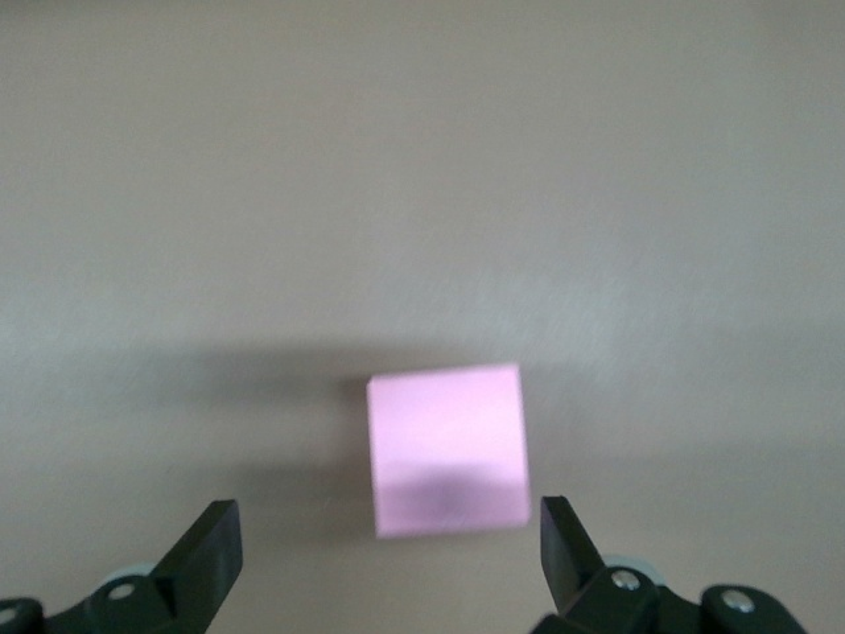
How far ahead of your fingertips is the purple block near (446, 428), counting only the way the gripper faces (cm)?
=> approximately 3.9 cm
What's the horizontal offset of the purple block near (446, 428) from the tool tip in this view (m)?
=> right 0.019 m
